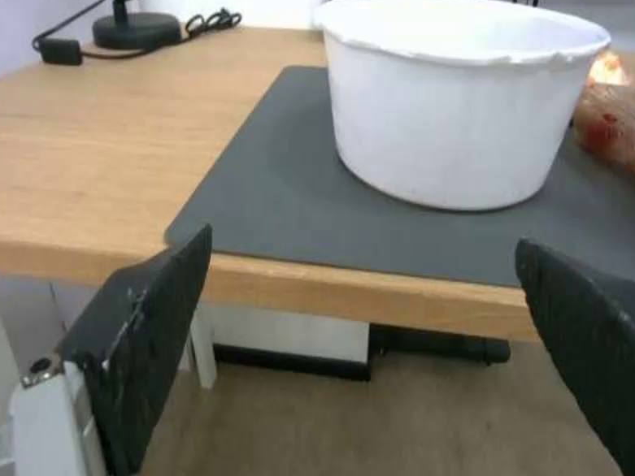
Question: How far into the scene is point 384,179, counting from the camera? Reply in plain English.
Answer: I'd say 30.9cm.

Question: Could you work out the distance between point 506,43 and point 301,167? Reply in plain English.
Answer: The distance is about 22.5cm.

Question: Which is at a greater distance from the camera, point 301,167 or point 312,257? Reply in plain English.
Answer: Point 301,167 is the farther one.

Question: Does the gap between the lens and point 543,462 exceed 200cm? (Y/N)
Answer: N

